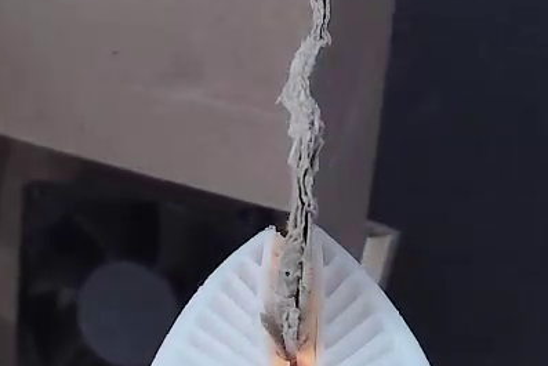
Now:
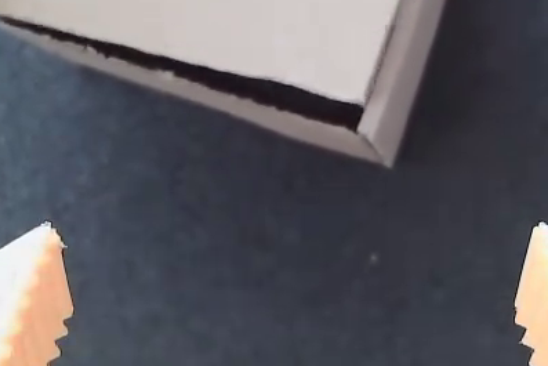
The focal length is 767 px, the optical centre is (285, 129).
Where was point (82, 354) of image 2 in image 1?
out of view
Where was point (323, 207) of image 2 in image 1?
out of view
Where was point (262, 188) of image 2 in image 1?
out of view
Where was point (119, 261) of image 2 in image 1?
out of view
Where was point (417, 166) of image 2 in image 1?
out of view
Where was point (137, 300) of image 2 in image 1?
out of view
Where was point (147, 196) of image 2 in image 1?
out of view
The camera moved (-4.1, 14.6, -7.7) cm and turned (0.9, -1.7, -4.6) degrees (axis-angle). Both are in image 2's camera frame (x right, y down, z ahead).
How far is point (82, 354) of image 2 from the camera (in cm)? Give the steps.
Match in image 1: out of view, so can't triangulate
Depth by eye: about 36.3 cm
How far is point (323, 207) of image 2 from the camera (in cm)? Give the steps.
Match in image 1: out of view, so can't triangulate
Depth by eye: about 34.9 cm
